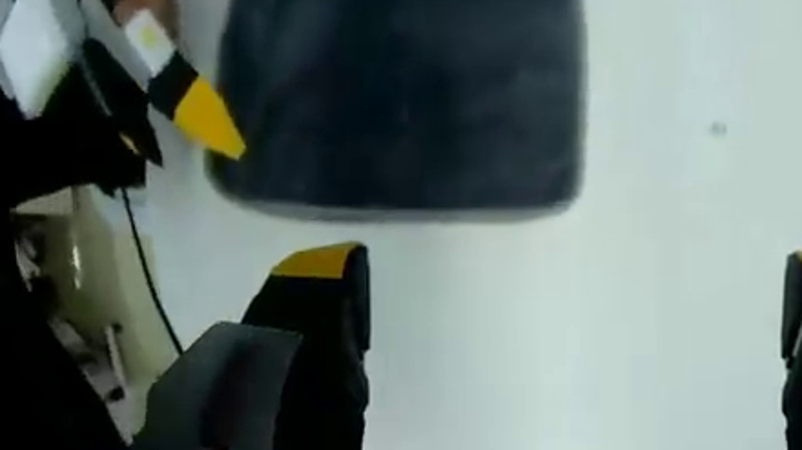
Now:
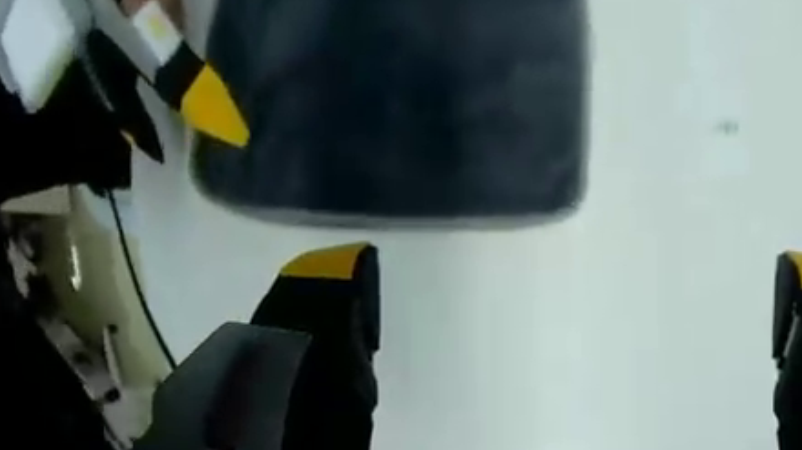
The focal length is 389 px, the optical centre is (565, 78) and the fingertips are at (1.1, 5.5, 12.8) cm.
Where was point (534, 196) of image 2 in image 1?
[532, 192]
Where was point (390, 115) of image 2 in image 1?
[397, 119]
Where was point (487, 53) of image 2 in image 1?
[489, 62]
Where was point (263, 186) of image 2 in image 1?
[273, 184]
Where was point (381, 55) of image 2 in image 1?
[391, 63]
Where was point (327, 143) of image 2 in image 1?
[337, 143]
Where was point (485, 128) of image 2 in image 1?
[484, 132]
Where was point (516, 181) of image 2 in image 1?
[513, 180]
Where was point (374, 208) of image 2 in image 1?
[378, 204]
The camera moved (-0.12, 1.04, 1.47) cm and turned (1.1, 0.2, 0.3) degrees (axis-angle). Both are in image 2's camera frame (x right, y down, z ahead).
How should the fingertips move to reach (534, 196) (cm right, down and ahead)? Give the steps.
Same point in image 1: (532, 192)
Lens distortion: small
With the camera's turn undone = (532, 192) rotated by (-1.1, -0.2, -0.3) degrees = (531, 200)
Parallax in y = 200 - 196 = 4 px, too small to triangulate
Depth ≈ 26.5 cm
Right of the camera ≈ -2.2 cm
Down from the camera ≈ 8.4 cm
From the fingertips = (right, down, depth) - fingertips = (-2.2, 8.4, 26.5) - (1.1, 5.5, 12.8) = (-3.3, 2.9, 13.7) cm
Between the fingers? no
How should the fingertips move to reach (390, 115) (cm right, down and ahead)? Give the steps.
Same point in image 1: (397, 119)
Lens distortion: small
With the camera's turn undone = (397, 119) rotated by (-1.1, -0.2, -0.3) degrees = (395, 128)
Parallax in y = 128 - 115 = 13 px
Pixels from centre = 128 - 78 = 50 px
Depth = (focal length · move down - pixels from centre · move ahead) / parallax = (389 · 1.04 - 50 · 1.47) / 13 = (404.56 - 73.5) / 13 = 331.06 / 13 = 25.5 cm
Right of the camera ≈ -12.4 cm
Down from the camera ≈ 2.7 cm
From the fingertips = (right, down, depth) - fingertips = (-12.4, 2.7, 25.5) - (1.1, 5.5, 12.8) = (-13.5, -2.8, 12.7) cm
Between the fingers? no
